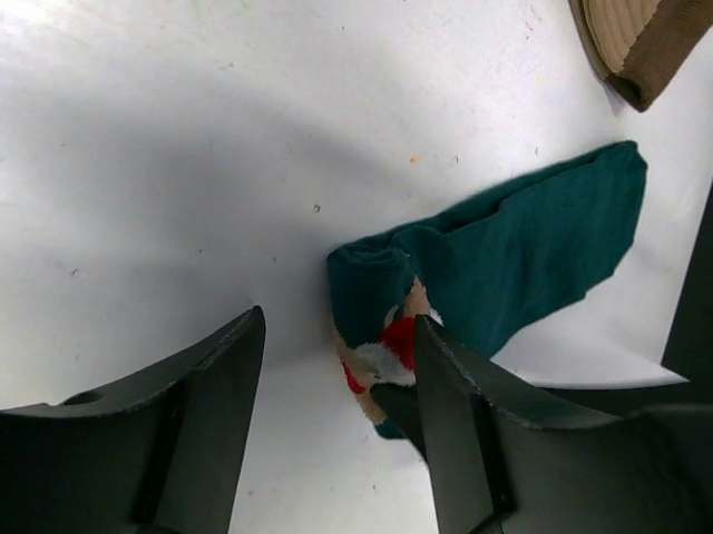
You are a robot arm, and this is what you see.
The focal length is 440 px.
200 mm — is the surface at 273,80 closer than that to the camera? yes
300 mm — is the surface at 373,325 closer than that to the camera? yes
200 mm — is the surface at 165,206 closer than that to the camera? yes
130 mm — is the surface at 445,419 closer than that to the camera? yes
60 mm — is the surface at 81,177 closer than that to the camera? no
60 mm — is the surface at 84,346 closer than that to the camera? no
